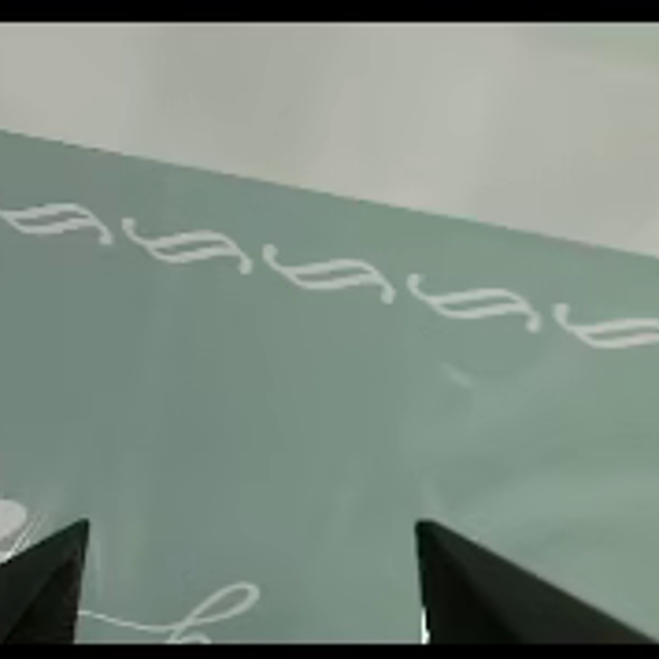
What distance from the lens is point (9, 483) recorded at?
24.5cm

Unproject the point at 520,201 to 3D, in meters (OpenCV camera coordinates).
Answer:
(0.047, -0.031, 0.217)

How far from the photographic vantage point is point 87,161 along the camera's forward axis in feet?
0.70

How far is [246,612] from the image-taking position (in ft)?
0.85

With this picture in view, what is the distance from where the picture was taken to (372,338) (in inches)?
9.00

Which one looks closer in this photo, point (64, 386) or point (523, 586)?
point (523, 586)

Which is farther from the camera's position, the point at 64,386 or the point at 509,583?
the point at 64,386

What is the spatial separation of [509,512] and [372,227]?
0.09 m

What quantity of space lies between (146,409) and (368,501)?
6.9 cm

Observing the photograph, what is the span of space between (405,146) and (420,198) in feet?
0.04

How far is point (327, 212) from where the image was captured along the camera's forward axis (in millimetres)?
218

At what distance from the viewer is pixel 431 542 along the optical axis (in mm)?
186

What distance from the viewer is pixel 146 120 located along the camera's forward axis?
21.2 cm

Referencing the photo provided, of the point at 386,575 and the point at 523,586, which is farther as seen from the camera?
the point at 386,575

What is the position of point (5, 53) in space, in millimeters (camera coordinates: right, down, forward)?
(-80, -68, 207)

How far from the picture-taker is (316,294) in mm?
225

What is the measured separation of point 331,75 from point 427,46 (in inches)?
0.91

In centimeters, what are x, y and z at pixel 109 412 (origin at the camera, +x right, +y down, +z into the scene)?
(-6.3, 2.4, 23.7)

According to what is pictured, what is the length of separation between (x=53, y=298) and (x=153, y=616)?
108 mm

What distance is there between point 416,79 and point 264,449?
0.348ft

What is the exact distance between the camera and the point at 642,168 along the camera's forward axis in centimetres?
21.4
